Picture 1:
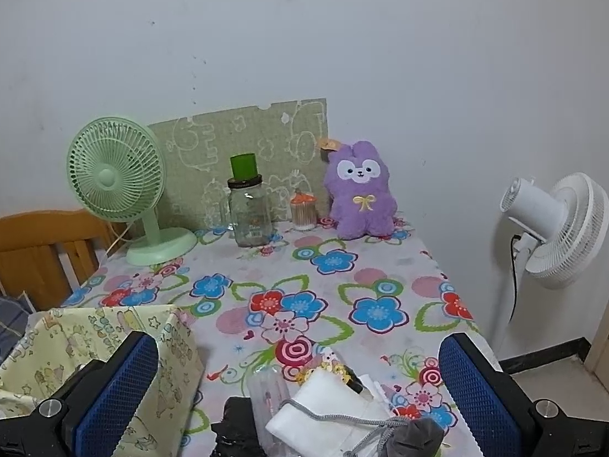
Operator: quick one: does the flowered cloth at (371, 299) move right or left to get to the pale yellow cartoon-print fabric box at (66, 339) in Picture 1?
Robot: left
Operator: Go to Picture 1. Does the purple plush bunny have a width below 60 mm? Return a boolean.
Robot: false
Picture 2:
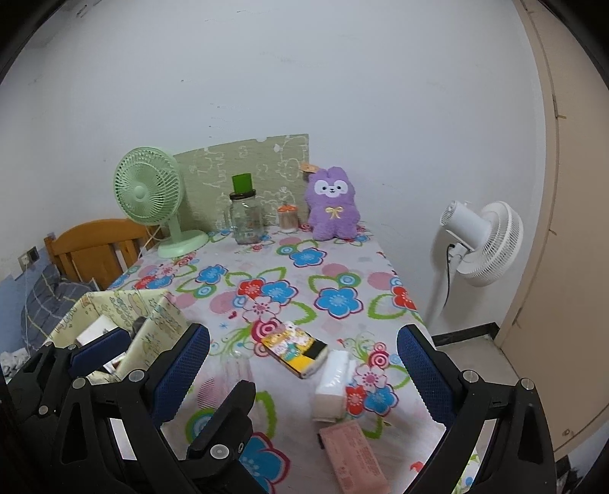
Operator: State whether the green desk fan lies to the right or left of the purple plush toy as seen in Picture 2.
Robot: left
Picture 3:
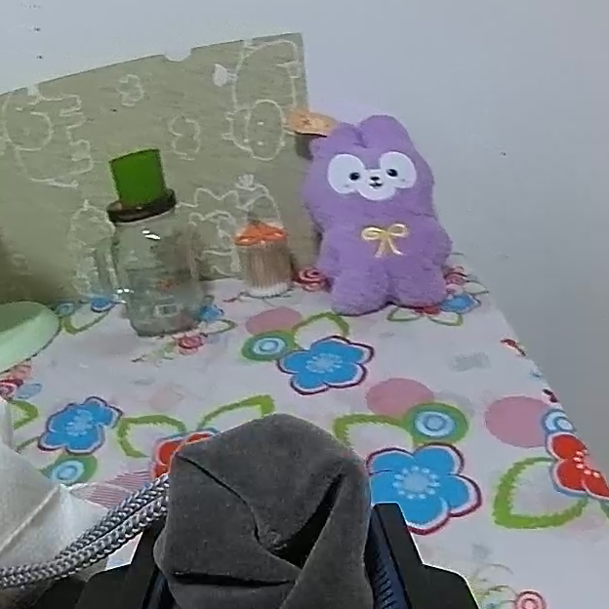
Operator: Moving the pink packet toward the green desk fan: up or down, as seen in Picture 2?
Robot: up
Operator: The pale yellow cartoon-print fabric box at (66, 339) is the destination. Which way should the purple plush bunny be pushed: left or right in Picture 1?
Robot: left
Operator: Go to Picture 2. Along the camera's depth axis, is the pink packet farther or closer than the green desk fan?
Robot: closer
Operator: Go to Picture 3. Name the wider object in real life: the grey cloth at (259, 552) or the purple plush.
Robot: purple plush
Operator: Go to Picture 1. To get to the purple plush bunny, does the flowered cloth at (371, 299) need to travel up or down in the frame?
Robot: up
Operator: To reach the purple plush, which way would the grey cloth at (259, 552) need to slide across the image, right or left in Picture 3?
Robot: right
